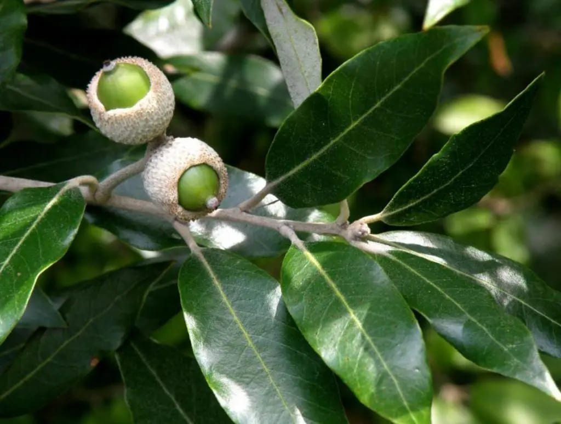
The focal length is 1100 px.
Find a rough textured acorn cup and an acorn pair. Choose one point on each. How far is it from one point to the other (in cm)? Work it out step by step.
Rough textured acorn cup: at (139, 113), depth ~ 20.7 cm
Acorn pair: at (147, 120), depth ~ 20.7 cm
Offset across the image ~ 0.2 cm
Depth offset = 20.7 - 20.7 = 0.0 cm
Distance = sqrt(offset across the image**2 + depth offset**2) = sqrt(0.2**2 + 0.0**2) = 0.2 cm
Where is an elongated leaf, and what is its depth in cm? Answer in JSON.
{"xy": [205, 228], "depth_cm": 23.7}
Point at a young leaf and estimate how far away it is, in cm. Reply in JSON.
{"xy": [363, 116], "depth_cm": 19.9}
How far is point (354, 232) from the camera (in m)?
0.21
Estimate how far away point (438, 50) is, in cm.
18.6
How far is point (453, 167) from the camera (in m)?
0.21
